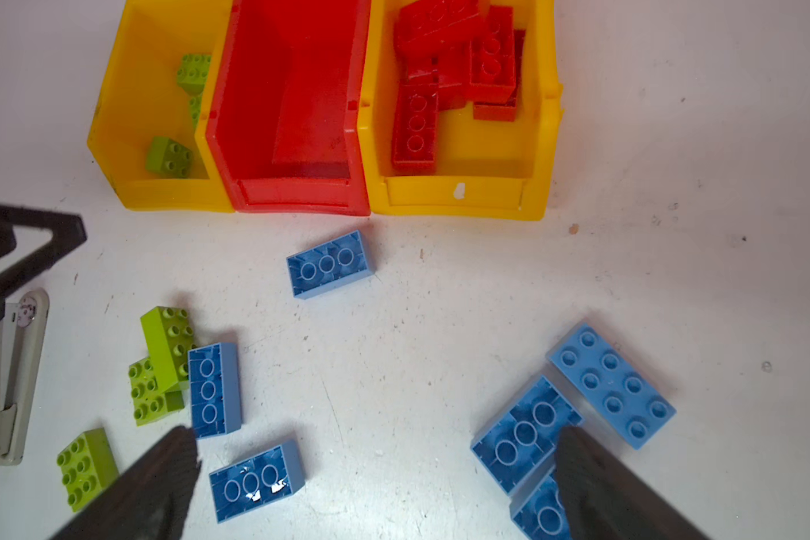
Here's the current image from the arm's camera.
- Seen from the camera, to align the gripper with the stapler, should I move the stapler right or left? Return JSON.
- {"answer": "right"}
- If you tore the picture into two strips with a vertical tear separating the lone blue brick at column 330, row 264 from the single green brick at column 86, row 469, which strip would the lone blue brick at column 330, row 264 be on, the left or right strip? Return JSON.
- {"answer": "right"}
- After mirroring the image top-to-bottom, on which side of the gripper, left or right, would the stapler sit? Return JSON.
- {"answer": "left"}
- Which way would a fan aimed from the lone blue brick at column 330, row 264 at the single green brick at column 86, row 469 push the air, right or left as seen by the camera? Return JSON.
- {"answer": "left"}
- Taking the top-left corner as the origin, which would have the minimum y pixel coordinate, the lone blue brick at column 330, row 264 or the single green brick at column 86, row 469? Return JSON.
- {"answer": "the lone blue brick"}
